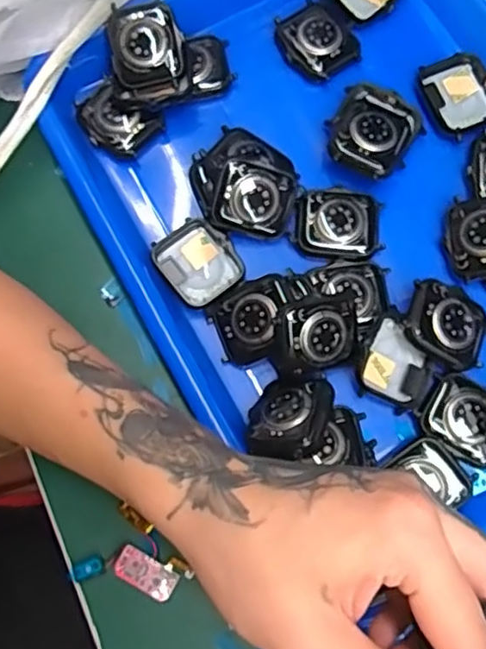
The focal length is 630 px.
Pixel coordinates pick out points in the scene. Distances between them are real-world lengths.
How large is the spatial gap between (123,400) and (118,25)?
21.0 centimetres

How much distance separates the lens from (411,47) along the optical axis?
0.37 metres

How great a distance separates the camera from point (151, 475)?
22.7 cm

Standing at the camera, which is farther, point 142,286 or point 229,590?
point 142,286

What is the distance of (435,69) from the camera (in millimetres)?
357

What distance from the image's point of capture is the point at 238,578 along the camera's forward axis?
0.21m

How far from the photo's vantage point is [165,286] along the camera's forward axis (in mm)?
333

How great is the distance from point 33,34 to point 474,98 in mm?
241

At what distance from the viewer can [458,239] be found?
0.33 meters

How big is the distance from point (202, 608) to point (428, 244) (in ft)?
0.72

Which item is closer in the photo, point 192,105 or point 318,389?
point 318,389

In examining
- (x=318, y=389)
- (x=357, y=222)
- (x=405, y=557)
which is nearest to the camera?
(x=405, y=557)

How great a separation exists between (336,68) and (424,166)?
7.5cm

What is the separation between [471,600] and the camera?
0.20 metres

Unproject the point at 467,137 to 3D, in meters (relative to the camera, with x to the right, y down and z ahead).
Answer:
(0.122, -0.102, 0.349)

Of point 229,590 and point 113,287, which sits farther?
point 113,287

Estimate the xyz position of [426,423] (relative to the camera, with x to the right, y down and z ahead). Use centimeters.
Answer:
(9.0, 4.9, 31.2)

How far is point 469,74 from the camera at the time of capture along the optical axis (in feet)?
1.18

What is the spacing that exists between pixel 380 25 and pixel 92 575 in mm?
337

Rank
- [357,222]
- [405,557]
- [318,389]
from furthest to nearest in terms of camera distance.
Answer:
1. [357,222]
2. [318,389]
3. [405,557]

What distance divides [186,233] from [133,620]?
0.20 meters

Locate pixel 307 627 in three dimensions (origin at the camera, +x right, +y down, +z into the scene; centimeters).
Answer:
(2.1, 9.7, 20.0)

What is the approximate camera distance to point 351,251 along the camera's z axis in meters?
0.33
